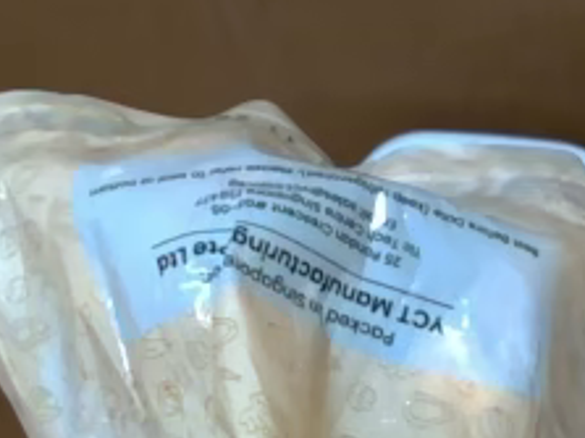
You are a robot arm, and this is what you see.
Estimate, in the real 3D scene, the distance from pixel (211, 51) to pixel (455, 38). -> 10.2 cm
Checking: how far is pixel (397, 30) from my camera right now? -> 31.7 cm
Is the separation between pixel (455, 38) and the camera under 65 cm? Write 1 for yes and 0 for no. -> 1
